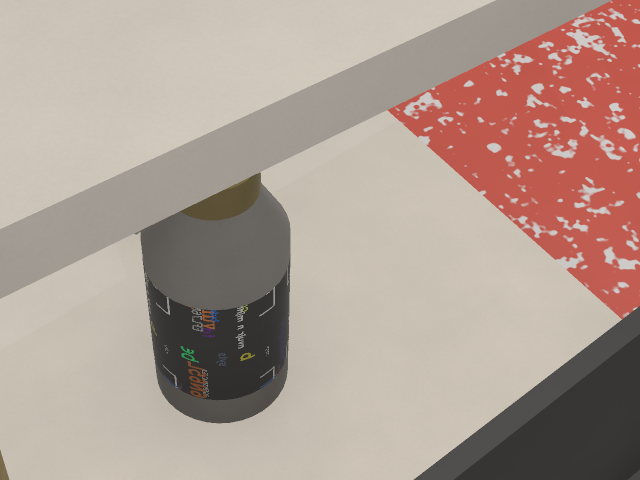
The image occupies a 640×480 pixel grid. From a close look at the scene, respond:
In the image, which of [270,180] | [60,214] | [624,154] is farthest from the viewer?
[624,154]

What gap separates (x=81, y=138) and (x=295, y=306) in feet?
0.898

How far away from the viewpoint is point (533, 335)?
472 mm

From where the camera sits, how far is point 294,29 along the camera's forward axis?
232 mm

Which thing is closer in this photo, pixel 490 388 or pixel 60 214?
pixel 60 214

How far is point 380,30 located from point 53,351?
0.876ft

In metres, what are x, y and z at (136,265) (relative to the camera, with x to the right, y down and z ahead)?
(-0.074, 0.010, 0.490)

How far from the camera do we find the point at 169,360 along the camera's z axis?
0.422 m

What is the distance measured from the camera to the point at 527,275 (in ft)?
1.617

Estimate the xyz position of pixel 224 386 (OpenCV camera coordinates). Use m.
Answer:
(-0.033, 0.051, 0.423)

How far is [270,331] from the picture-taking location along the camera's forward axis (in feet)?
1.356

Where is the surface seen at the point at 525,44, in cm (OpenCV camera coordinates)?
(10.5, -10.0, 61.7)

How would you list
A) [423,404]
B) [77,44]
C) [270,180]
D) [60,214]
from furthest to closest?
[270,180]
[423,404]
[77,44]
[60,214]

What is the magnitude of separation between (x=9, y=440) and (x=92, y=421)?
0.030 m

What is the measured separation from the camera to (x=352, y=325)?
0.473 m

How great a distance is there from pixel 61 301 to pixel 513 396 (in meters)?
0.179

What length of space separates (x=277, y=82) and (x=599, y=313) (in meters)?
0.291

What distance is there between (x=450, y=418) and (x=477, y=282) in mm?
68

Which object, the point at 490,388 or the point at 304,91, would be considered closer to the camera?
the point at 304,91

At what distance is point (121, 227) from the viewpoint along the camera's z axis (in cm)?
21.3

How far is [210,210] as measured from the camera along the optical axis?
37.0 cm

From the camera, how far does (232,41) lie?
0.229 meters
